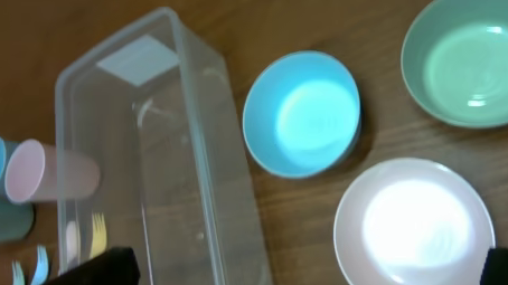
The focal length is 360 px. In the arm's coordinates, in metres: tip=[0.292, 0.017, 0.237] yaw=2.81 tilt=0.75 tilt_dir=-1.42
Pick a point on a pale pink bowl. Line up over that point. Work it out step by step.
Pale pink bowl: at (413, 237)
Spot straight below the gripper: (416, 232)
Offset right in the picture ≈ -0.003 m
Offset up in the picture ≈ -0.004 m
Picture right, in the arm's axes = (cos(yaw), sin(yaw)) = (cos(2.81), sin(2.81)) = (-0.946, 0.326)
Picture up, in the arm's axes = (-sin(yaw), cos(yaw)) = (-0.326, -0.946)
Move = offset right · picture right + offset up · picture up = -0.003 · (-0.946, 0.326) + (-0.004) · (-0.326, -0.946) = (0.004, 0.003) m
New position = tip + move = (0.292, 0.017) + (0.004, 0.003) = (0.296, 0.020) m
Length of the move = √(0.004² + 0.003²) = 0.005 m
Lined up before moving (within 0.02 m)? 0.005 < 0.02, so yes
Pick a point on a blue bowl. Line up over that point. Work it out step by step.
Blue bowl: at (301, 110)
Spot straight below the gripper: (416, 232)
Offset right in the picture ≈ -0.112 m
Offset up in the picture ≈ 0.123 m
Picture right, in the arm's axes = (cos(yaw), sin(yaw)) = (cos(2.81), sin(2.81)) = (-0.946, 0.326)
Picture up, in the arm's axes = (-sin(yaw), cos(yaw)) = (-0.326, -0.946)
Move = offset right · picture right + offset up · picture up = -0.112 · (-0.946, 0.326) + 0.123 · (-0.326, -0.946) = (0.066, -0.153) m
New position = tip + move = (0.292, 0.017) + (0.066, -0.153) = (0.358, -0.136) m
Length of the move = √(0.066² + (-0.153)²) = 0.167 m
Lined up before moving (within 0.02 m)? 0.167 ≥ 0.02, so no
